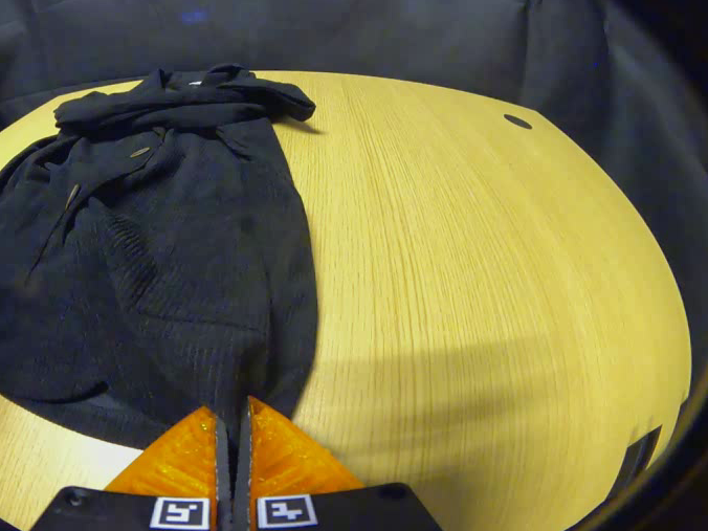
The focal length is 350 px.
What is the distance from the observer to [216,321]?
0.144 m

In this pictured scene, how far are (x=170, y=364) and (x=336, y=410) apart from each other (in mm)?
76

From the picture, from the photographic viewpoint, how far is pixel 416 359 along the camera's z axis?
16.5cm

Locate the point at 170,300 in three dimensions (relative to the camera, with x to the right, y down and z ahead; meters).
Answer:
(-0.087, 0.018, 0.148)

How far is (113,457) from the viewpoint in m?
0.099

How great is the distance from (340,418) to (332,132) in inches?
12.27

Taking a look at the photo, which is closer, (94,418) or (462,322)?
(94,418)

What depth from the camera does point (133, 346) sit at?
12.8 cm

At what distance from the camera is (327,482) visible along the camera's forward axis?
3.23 inches

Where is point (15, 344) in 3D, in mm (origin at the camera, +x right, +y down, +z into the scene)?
(-179, 48, 115)

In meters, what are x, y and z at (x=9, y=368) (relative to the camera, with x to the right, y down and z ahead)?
(-0.175, 0.062, 0.106)

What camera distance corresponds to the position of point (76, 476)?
85 mm

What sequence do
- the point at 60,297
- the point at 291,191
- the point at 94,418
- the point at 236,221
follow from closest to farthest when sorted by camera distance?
the point at 94,418, the point at 60,297, the point at 236,221, the point at 291,191

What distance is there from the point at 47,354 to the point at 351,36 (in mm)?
795

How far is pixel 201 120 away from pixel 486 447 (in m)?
0.375

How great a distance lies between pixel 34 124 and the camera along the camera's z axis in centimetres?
35.2

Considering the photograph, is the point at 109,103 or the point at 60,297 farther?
the point at 109,103

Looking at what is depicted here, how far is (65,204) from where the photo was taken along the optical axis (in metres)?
0.193

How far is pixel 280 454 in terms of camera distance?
0.315 feet

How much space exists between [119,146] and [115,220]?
165mm

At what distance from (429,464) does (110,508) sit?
0.412ft

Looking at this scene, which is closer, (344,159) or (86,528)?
(86,528)

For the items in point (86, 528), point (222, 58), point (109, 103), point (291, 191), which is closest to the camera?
point (86, 528)
